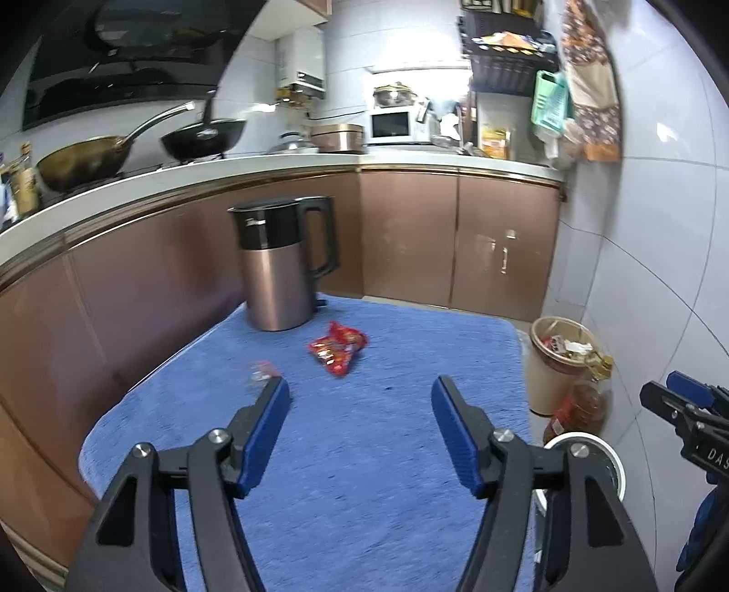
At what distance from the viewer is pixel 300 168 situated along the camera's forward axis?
78.9cm

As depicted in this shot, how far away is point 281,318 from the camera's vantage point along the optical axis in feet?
1.699

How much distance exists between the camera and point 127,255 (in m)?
0.369

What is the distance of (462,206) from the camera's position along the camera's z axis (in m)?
1.064

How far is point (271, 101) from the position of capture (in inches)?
47.91

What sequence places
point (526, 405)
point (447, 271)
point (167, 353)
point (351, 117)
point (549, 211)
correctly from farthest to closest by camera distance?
point (351, 117) → point (447, 271) → point (549, 211) → point (167, 353) → point (526, 405)

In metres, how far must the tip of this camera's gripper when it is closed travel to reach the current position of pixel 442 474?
0.207

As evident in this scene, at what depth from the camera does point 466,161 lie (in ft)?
3.163

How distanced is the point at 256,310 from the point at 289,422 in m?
0.260

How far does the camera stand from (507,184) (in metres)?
0.937

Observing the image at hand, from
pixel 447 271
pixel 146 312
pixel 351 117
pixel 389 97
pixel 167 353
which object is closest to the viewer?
pixel 146 312

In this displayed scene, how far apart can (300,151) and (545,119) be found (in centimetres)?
110.5

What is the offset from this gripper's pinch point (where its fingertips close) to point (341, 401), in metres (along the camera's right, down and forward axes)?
(-0.025, 0.092, 0.228)

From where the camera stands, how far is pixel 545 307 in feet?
3.434

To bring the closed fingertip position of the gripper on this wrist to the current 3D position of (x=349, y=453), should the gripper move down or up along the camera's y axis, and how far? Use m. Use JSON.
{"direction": "down", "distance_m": 0.132}

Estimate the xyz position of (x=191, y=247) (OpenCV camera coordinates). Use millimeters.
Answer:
(-359, -126, 508)

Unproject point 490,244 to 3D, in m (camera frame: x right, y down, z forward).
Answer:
(0.555, -0.266, 1.085)

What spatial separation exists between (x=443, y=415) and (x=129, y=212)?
553 mm

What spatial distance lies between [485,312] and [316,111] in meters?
1.664

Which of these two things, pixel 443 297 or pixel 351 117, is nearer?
pixel 443 297

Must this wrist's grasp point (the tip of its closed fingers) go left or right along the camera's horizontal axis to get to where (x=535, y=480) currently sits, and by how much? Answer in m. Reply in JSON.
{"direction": "right", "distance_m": 0.052}

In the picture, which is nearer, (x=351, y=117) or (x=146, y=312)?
(x=146, y=312)

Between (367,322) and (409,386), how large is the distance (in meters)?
0.187

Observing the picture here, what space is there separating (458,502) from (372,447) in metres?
0.117

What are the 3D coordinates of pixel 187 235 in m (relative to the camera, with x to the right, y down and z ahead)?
(-0.362, -0.148, 0.491)

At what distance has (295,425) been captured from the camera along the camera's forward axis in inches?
12.63

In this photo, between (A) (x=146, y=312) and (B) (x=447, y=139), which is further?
(B) (x=447, y=139)
